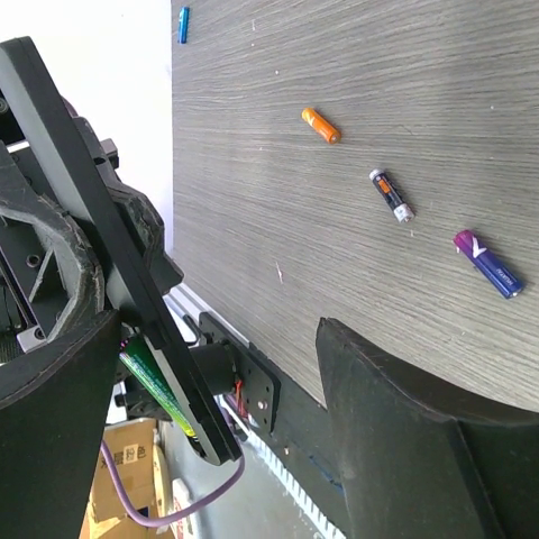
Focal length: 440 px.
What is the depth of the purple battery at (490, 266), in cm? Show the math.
Physical size ~ 4.3 cm
Edges: (458, 233), (517, 293)
Size in pixels = sqrt((517 - 458)**2 + (293 - 233)**2) = 84 px
Depth = focal length * physical size / size in pixels = 440 * 4.3 / 84 = 22.5 cm
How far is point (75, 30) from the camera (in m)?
0.615
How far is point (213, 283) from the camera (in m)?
0.584
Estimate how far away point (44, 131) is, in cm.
12.9
